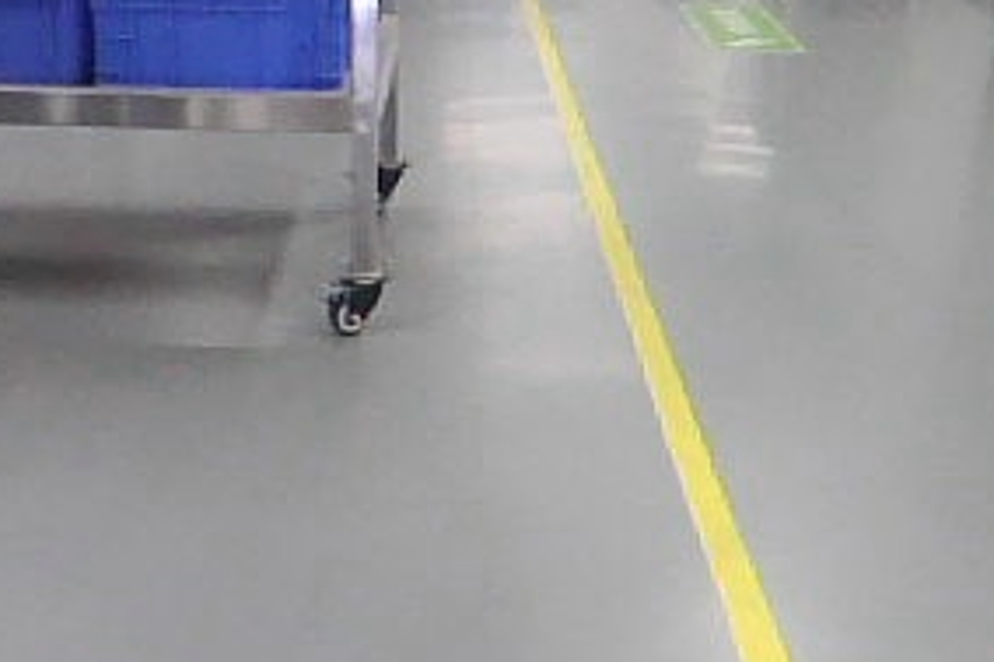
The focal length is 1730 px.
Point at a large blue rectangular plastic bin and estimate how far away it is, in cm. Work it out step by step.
Pixel: (173, 22)
Edges: (96, 24), (348, 24)
Apparent span = 348 - 96 = 252 px
True span ~ 39.9 cm
Distance from the camera = focal length * true span / apparent span = 1730 * 39.9 / 252 = 273.9 cm
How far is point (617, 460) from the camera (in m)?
2.45
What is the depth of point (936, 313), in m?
3.02
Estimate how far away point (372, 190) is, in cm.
282.0
